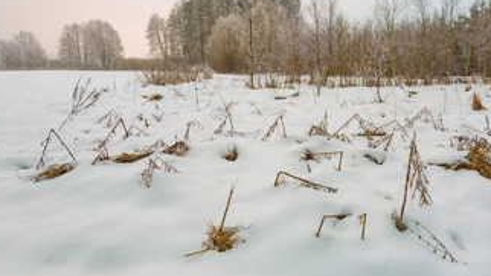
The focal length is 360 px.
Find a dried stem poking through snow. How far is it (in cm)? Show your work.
Position in the image: (220, 234)
Edges: (202, 253), (234, 183)
Size in the image = √((234 − 202)² + (253 − 183)²) = 77 px
Real size ≈ 59.1 cm
Depth = focal length × real size ÷ size in the image = 360 × 59.1 ÷ 77 = 276.3 cm
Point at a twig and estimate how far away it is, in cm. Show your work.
Position in the image: (302, 182)
Edges: (276, 176), (337, 191)
Size in the image = √((337 − 276)² + (191 − 176)²) = 63 px
Real size ≈ 67.2 cm
Depth = focal length × real size ÷ size in the image = 360 × 67.2 ÷ 63 = 384.0 cm
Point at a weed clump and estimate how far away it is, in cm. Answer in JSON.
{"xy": [487, 162], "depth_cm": 392.9}
